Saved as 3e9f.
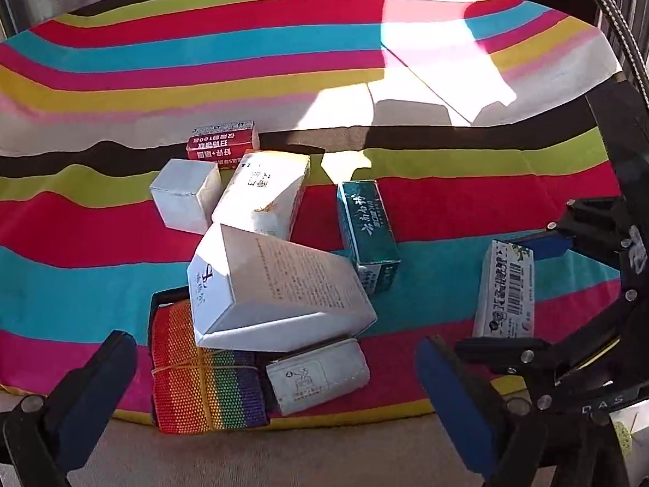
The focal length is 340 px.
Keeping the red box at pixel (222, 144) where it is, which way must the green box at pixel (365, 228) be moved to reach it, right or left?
left
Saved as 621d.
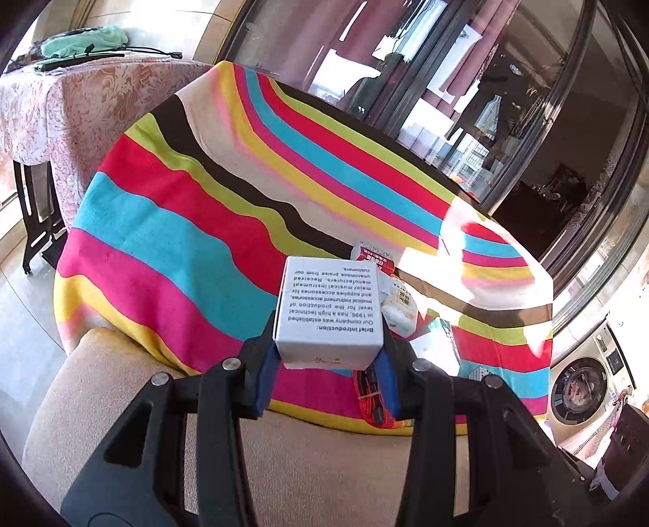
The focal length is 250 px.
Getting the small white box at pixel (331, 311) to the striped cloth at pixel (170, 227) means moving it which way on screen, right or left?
left
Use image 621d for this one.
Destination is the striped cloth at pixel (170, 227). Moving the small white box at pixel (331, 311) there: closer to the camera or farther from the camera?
farther
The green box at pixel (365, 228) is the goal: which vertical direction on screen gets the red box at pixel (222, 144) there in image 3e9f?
down
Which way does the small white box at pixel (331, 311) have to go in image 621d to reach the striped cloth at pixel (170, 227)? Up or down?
up
